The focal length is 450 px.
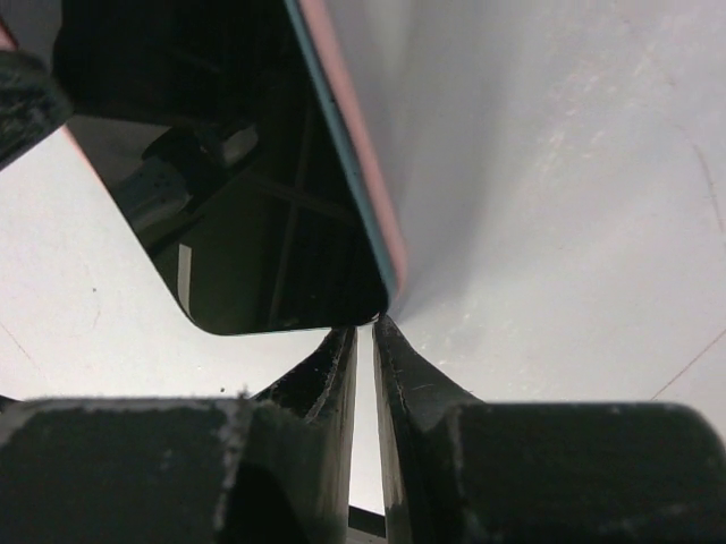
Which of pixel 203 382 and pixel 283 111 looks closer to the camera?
pixel 283 111

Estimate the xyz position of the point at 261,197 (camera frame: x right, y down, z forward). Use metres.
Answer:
(-0.028, -0.019, 0.123)

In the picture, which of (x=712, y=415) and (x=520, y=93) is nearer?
(x=520, y=93)

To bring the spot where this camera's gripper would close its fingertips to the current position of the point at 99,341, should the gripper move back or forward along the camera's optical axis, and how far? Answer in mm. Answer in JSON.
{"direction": "forward", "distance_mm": 48}

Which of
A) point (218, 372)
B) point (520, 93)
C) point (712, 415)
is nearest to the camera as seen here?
point (520, 93)

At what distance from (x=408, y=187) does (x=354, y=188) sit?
0.016 m

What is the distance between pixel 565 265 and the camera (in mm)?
127

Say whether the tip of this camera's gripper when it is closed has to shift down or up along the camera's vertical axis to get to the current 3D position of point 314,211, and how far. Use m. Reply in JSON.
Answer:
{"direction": "up", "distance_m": 0.032}

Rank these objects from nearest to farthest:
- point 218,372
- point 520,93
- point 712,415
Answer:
point 520,93
point 712,415
point 218,372

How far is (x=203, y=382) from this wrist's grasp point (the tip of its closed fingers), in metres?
0.093

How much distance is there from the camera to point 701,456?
3.1 centimetres

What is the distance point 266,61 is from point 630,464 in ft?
0.342

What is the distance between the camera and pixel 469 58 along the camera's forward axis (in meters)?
0.101

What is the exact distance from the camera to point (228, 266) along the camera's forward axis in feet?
0.457

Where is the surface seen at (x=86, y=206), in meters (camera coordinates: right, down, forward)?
(-0.094, -0.020, 0.152)

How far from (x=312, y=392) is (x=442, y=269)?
0.221ft

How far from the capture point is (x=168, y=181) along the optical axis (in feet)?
0.414

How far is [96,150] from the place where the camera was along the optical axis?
125 mm

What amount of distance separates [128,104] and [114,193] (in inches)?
1.17

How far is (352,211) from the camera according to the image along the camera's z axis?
0.121m

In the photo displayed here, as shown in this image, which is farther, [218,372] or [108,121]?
[218,372]

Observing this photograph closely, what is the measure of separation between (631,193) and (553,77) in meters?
0.037

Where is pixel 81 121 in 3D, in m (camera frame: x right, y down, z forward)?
(-0.076, -0.039, 0.121)

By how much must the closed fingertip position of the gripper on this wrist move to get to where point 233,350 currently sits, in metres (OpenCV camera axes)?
(-0.051, 0.018, 0.032)

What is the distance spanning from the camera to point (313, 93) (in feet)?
0.348

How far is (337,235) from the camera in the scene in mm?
125

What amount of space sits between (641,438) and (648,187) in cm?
9.8
